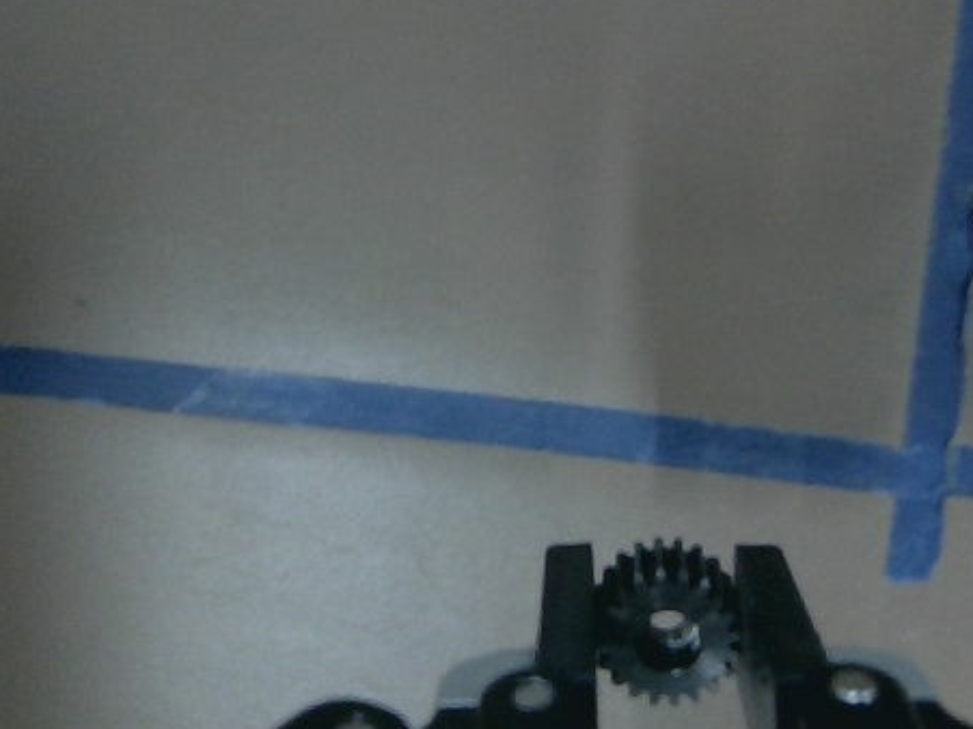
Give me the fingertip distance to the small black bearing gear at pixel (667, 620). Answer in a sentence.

The small black bearing gear at pixel (667, 620) is 1.7 cm away.

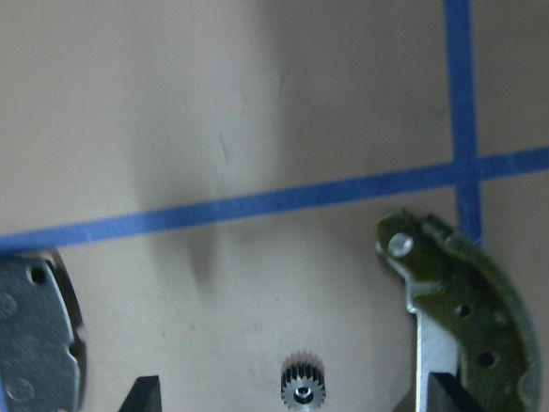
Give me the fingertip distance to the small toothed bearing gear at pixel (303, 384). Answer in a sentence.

The small toothed bearing gear at pixel (303, 384) is 5.4 cm away.

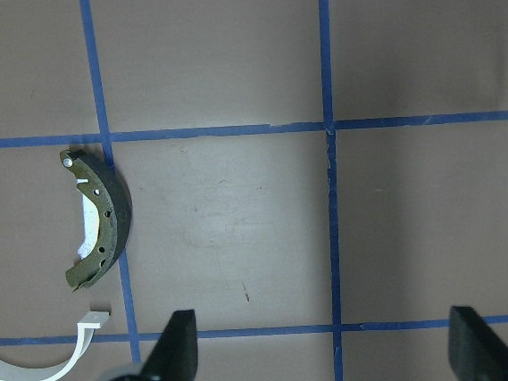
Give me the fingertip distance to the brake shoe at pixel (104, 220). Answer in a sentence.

The brake shoe at pixel (104, 220) is 35.2 cm away.

